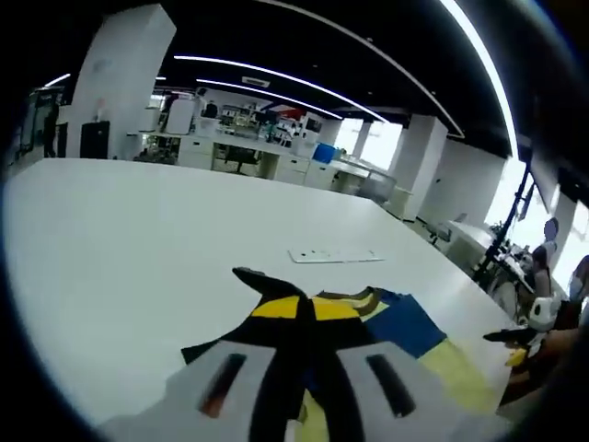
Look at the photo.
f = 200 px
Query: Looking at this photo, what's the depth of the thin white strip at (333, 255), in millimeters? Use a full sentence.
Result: In this image, the depth of the thin white strip at (333, 255) is roughly 480 mm.
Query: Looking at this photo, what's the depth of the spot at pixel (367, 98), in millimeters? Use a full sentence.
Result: In this image, the depth of the spot at pixel (367, 98) is roughly 4547 mm.
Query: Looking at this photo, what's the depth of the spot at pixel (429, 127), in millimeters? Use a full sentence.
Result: In this image, the depth of the spot at pixel (429, 127) is roughly 3478 mm.
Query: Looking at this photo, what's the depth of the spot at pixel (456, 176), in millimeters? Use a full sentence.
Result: In this image, the depth of the spot at pixel (456, 176) is roughly 3836 mm.
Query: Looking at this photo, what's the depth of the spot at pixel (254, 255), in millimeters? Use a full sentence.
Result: In this image, the depth of the spot at pixel (254, 255) is roughly 388 mm.
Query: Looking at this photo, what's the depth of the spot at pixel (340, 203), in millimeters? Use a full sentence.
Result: In this image, the depth of the spot at pixel (340, 203) is roughly 937 mm.
